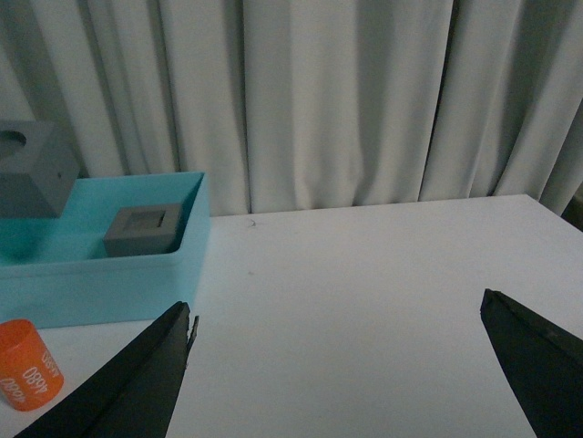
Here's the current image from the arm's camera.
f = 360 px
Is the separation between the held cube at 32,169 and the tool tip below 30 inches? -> Yes.
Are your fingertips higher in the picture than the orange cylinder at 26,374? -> Yes.
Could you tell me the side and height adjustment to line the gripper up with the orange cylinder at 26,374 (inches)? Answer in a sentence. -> I'd say 10.2 inches to the left and 8.8 inches down.
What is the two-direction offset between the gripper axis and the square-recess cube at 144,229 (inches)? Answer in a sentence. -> The alignment correction needed for the square-recess cube at 144,229 in the gripper's own frame is 8.2 inches to the left and 7.1 inches down.
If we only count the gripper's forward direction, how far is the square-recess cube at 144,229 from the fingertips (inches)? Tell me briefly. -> Roughly 13.4 inches ahead of the tips.
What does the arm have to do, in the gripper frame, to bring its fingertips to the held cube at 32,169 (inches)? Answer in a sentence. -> The TCP reaches the held cube at 32,169 after a tool-frame translation of 10.1 inches to the left, 2.2 inches down and 9.6 inches forward.
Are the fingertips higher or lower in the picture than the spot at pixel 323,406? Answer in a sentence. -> In the picture, the fingertips appear higher than the spot at pixel 323,406.
